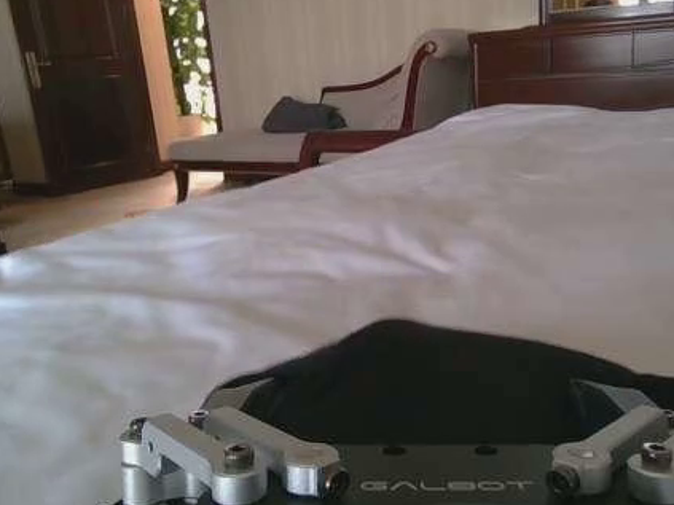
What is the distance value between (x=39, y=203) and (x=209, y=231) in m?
4.274

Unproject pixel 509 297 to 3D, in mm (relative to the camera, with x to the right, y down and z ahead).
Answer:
(111, 29, 394)

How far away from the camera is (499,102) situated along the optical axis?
296.8 cm

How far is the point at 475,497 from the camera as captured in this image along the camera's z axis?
113 mm

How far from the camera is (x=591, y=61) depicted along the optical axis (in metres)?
2.686

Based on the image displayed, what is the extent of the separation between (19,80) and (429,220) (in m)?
4.452

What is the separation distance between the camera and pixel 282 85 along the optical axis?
13.794 feet

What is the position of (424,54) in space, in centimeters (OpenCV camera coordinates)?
(40.5, -90.7, 283.7)

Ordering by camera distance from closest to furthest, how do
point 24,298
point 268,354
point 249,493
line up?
point 249,493 → point 268,354 → point 24,298

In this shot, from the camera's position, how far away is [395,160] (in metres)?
0.912

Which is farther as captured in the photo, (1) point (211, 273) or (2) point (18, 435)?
(1) point (211, 273)

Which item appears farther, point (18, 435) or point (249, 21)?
point (249, 21)

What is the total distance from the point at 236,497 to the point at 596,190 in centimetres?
56.7

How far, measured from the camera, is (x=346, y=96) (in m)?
3.825

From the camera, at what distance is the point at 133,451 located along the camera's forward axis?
0.509 feet

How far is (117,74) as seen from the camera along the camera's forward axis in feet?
15.476

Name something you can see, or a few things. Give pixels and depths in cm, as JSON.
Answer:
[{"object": "open doorway", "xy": [166, 11], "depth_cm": 489.9}]

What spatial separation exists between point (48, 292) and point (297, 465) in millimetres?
373
